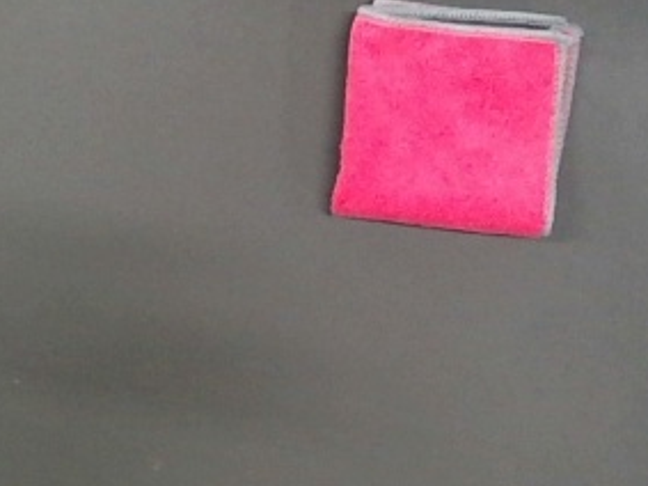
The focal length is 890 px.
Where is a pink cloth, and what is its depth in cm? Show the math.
Position in the image: (459, 95)
Endpoints: (347, 106), (563, 130)
Span in the image = sqrt((563 - 347)**2 + (130 - 106)**2) = 217 px
True span ~ 11.8 cm
Distance from the camera = focal length * true span / span in the image = 890 * 11.8 / 217 = 48.4 cm
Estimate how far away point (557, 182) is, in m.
0.498
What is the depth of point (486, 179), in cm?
48.5
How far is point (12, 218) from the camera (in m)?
0.540
